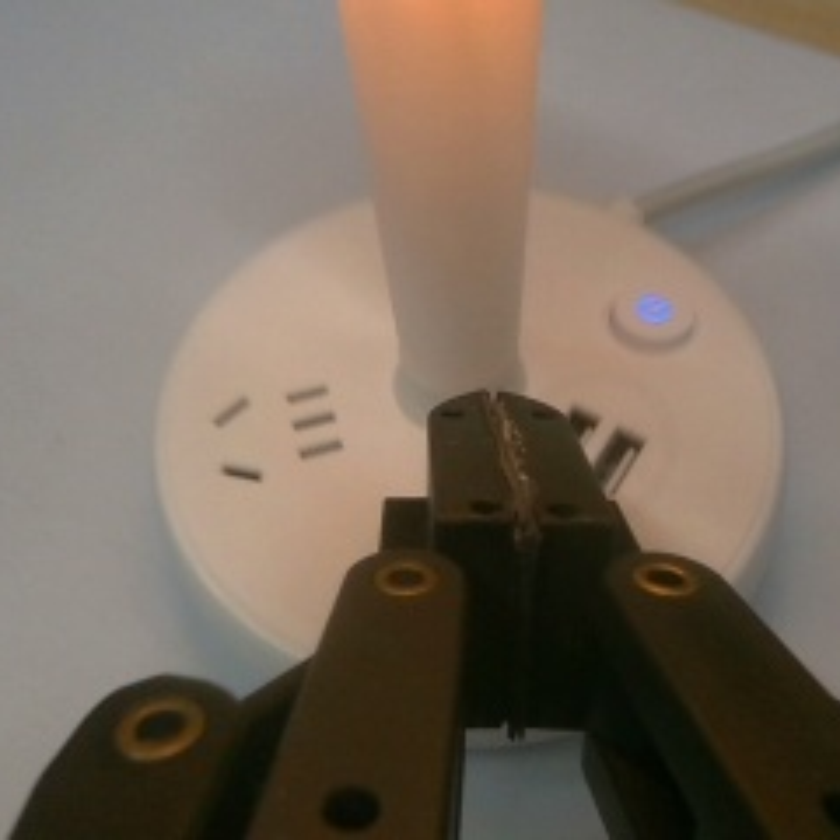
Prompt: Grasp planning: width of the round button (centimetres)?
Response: 1.6 cm.

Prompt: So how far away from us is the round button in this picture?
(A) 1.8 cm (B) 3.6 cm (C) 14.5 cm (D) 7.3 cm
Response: C

